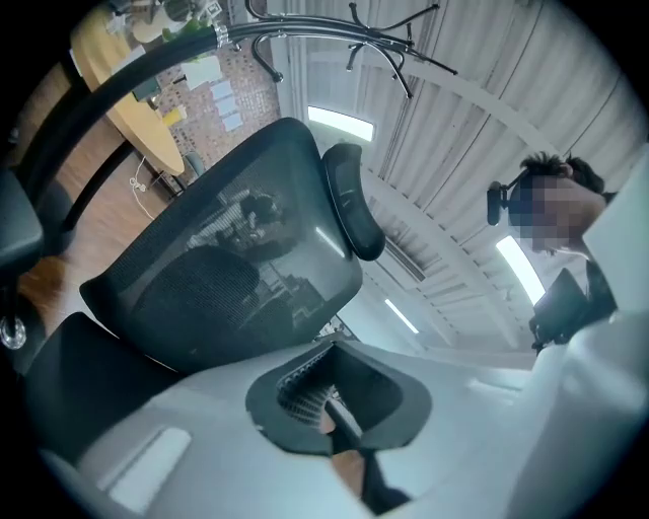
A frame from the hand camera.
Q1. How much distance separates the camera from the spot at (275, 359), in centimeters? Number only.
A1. 7.6

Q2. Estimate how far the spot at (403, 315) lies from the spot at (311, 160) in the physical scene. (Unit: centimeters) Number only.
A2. 388.7

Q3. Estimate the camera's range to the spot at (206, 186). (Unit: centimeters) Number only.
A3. 15.6

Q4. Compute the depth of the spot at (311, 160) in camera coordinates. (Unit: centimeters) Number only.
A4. 27.3

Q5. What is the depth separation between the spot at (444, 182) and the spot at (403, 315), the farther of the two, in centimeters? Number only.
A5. 190.3

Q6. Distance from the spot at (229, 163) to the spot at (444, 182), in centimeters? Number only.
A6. 217.4

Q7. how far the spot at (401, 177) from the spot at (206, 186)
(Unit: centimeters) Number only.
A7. 239.0

